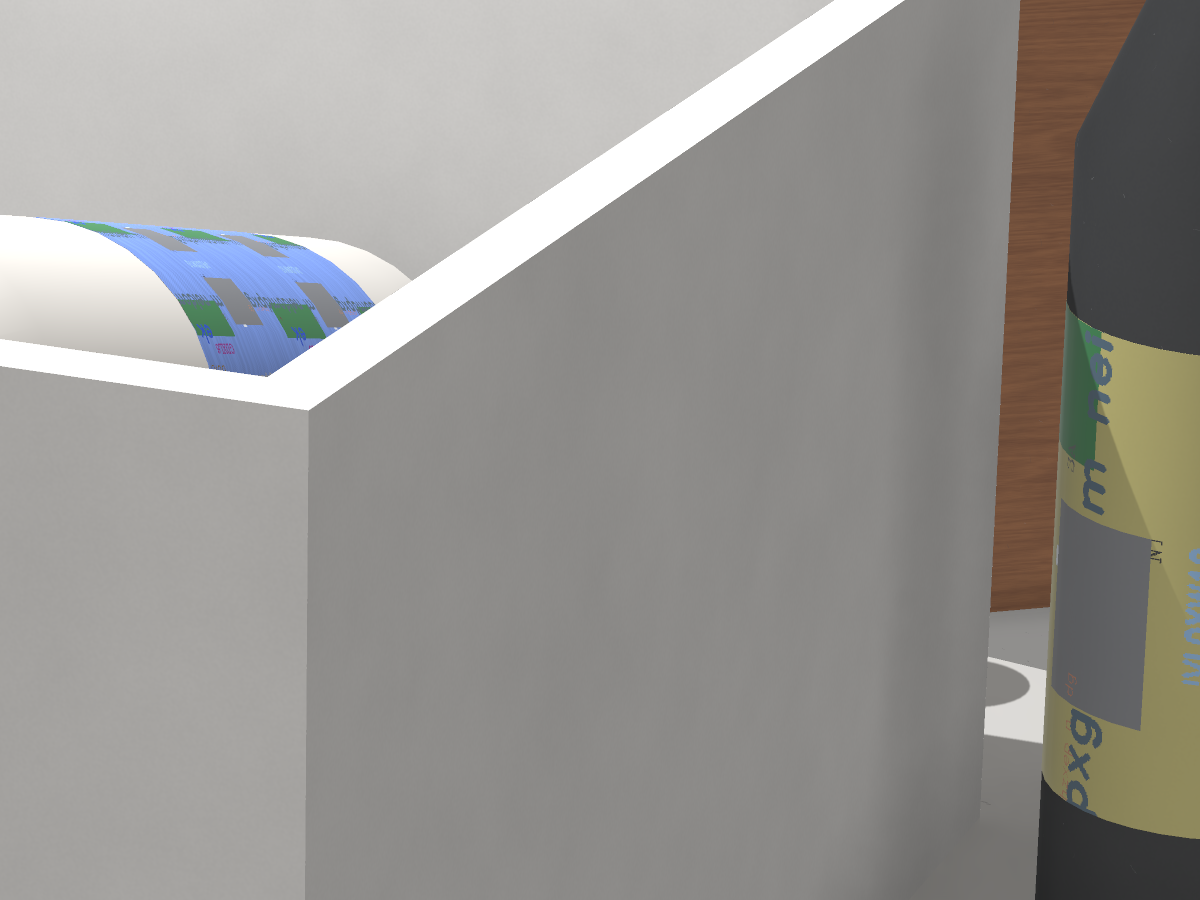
**how far away is the spot at pixel (604, 342) from the camera in this shot
[centimetres]**
101.6 cm

**From where the camera is, is the spot at pixel (960, 517) the more distant one compared to the spot at pixel (589, 406)? Return a boolean.**
true

**The spot at pixel (332, 343) nearer to the lens than the spot at pixel (1147, 515)? Return a boolean.**
true

**Tell me the distance from the viewpoint to the spot at pixel (113, 121). [centimetres]**
132.7 cm

